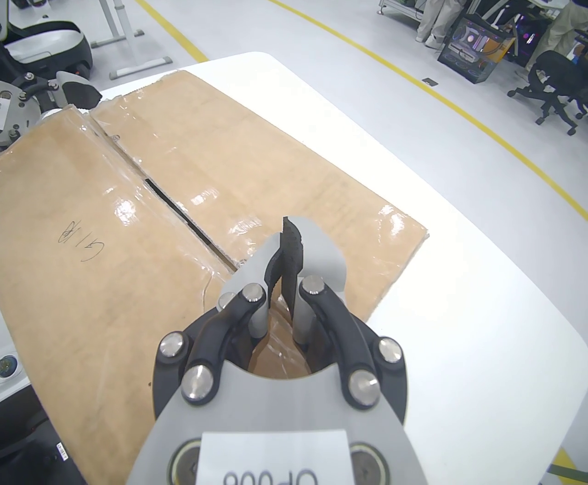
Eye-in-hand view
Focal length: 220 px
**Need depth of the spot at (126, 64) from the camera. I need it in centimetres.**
160.7 centimetres.

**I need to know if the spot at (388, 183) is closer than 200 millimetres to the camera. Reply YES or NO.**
NO.

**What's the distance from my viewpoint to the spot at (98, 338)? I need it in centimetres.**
11.8 centimetres or so.

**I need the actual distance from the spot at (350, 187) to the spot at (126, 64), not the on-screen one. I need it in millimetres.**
Close to 2325 millimetres.

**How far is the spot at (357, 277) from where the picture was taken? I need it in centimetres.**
Around 13.9 centimetres.

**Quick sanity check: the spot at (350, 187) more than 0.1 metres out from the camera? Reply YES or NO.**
YES.

